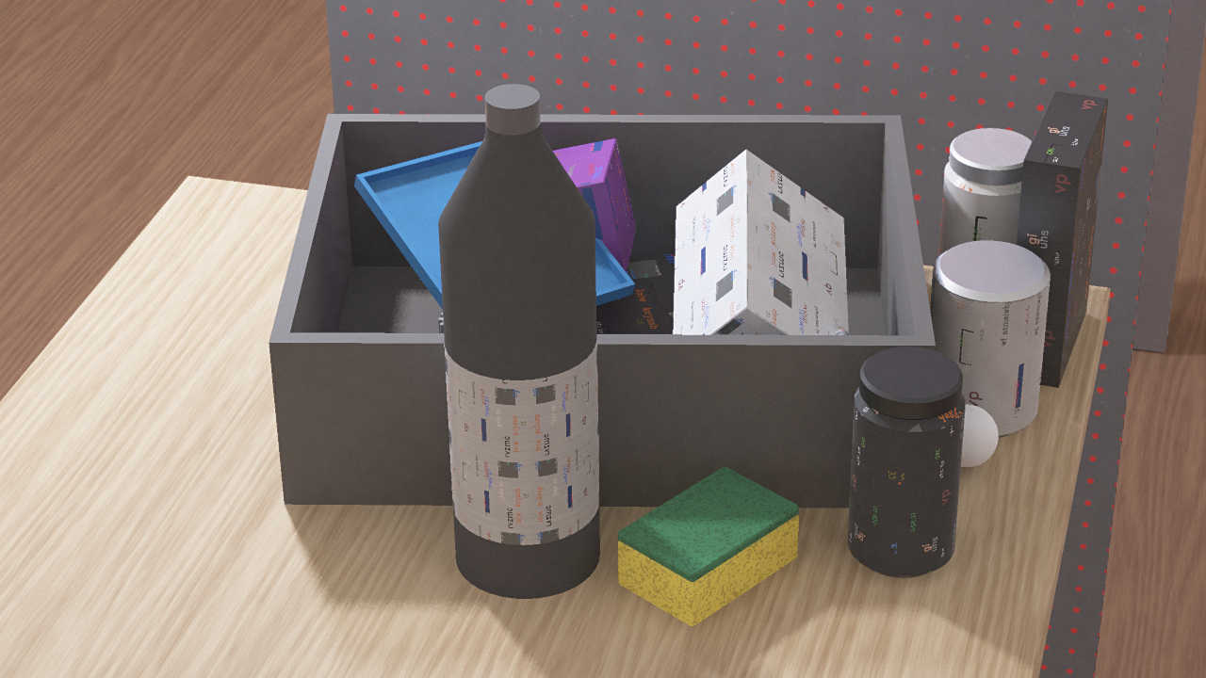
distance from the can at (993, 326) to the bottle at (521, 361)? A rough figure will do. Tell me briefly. It comes to 0.3 m.
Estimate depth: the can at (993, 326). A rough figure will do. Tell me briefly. That's 1.6 m.
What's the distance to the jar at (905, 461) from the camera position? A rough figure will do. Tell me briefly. Estimated at 1.5 m.
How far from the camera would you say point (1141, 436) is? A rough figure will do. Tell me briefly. Approximately 3.0 m.
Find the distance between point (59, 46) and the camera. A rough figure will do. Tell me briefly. Its depth is about 3.9 m.
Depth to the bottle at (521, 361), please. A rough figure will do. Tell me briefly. About 1.4 m from the camera.
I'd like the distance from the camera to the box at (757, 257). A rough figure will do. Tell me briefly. Close to 1.6 m.
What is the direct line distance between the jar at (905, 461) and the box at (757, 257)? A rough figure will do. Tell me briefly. Estimated: 0.2 m.
